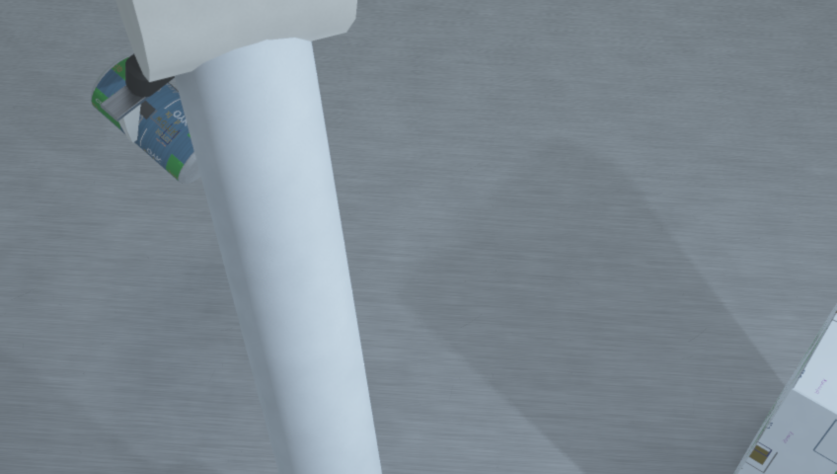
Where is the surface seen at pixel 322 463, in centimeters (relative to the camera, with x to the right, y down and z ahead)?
(-5.2, 12.3, 47.5)

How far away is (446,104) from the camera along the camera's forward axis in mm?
1142

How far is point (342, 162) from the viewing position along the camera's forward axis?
106.2 centimetres

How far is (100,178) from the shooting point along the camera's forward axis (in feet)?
3.389

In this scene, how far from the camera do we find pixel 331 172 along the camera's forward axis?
1.319 feet

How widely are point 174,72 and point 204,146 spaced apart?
0.127ft

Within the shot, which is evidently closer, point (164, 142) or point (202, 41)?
point (202, 41)

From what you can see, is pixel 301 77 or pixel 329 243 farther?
pixel 329 243

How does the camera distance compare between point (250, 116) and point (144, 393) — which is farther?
point (144, 393)

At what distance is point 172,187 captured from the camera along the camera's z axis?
3.367ft

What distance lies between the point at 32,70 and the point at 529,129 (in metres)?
0.665

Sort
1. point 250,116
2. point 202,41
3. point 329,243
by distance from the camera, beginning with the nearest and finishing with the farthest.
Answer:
point 202,41 < point 250,116 < point 329,243

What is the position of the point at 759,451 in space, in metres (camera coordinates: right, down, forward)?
(0.231, 0.146, 0.592)

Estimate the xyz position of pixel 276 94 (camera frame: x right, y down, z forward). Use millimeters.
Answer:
(-58, -58, 356)

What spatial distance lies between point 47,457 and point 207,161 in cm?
53.4

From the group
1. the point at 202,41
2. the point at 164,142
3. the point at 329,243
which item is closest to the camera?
the point at 202,41

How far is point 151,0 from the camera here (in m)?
0.309

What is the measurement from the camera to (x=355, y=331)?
0.454 m

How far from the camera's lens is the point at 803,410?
54.3cm

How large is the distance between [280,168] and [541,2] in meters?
1.018

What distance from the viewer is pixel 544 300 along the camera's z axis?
0.927m

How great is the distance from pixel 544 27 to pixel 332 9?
0.970 meters

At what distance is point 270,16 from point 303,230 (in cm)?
10.2
